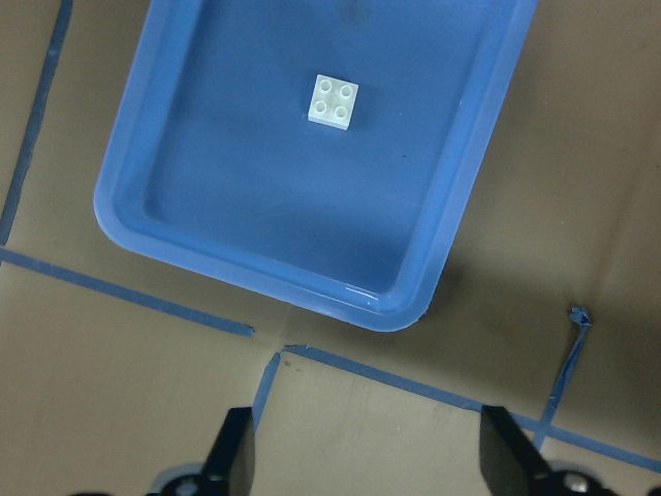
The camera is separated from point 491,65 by 0.40 metres.
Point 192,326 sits 0.42 metres from the camera.
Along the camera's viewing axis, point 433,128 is 0.40 metres out.
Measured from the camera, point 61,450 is 0.43 metres away.
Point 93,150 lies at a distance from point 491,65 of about 0.34 metres.
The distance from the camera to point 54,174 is 0.40 metres.
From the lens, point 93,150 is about 0.40 metres away.
